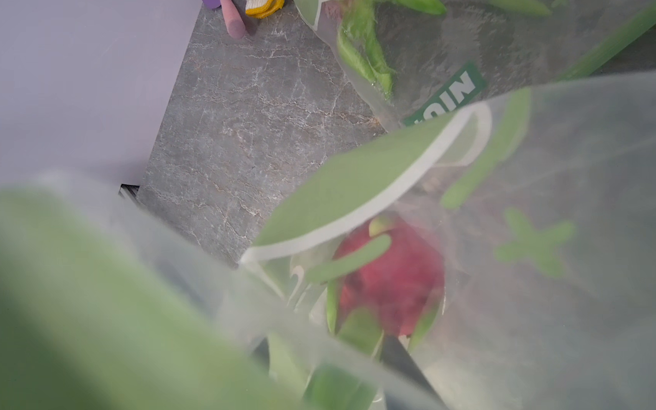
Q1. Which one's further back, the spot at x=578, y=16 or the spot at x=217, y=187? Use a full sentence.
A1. Of the spot at x=578, y=16 and the spot at x=217, y=187, the camera is farther from the spot at x=217, y=187.

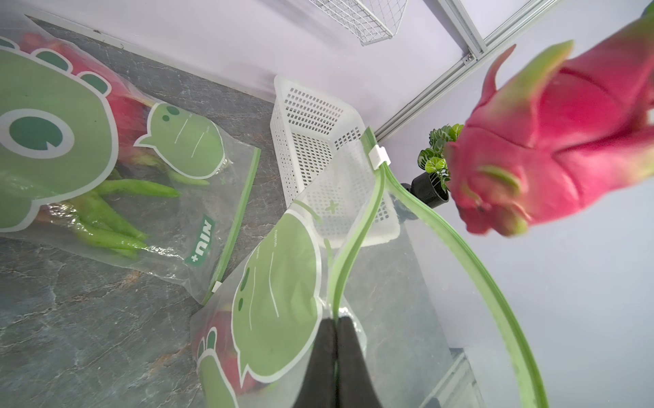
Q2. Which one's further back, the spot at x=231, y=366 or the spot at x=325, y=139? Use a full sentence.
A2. Of the spot at x=231, y=366 and the spot at x=325, y=139, the camera is farther from the spot at x=325, y=139.

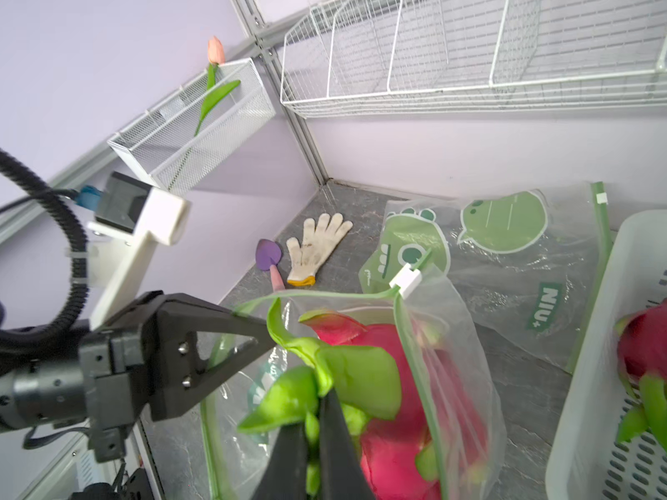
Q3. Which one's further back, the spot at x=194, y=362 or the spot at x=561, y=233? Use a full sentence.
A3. Of the spot at x=194, y=362 and the spot at x=561, y=233, the camera is farther from the spot at x=561, y=233.

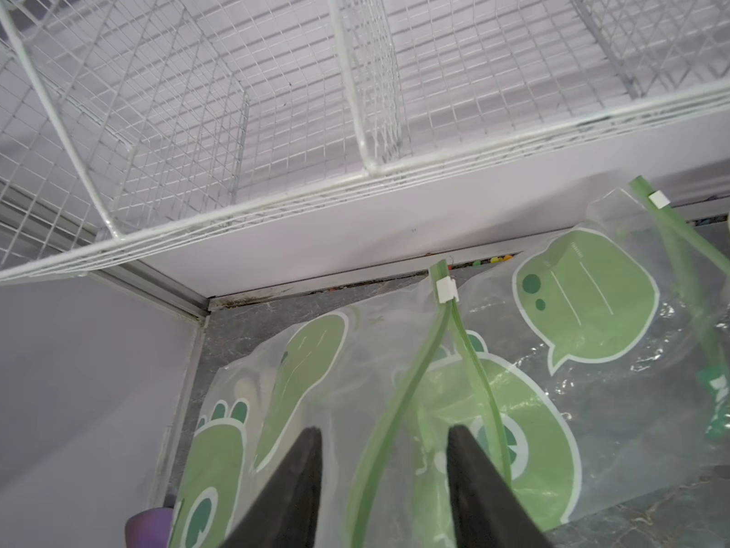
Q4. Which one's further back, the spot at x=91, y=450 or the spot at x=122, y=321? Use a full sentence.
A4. Of the spot at x=91, y=450 and the spot at x=122, y=321, the camera is farther from the spot at x=122, y=321.

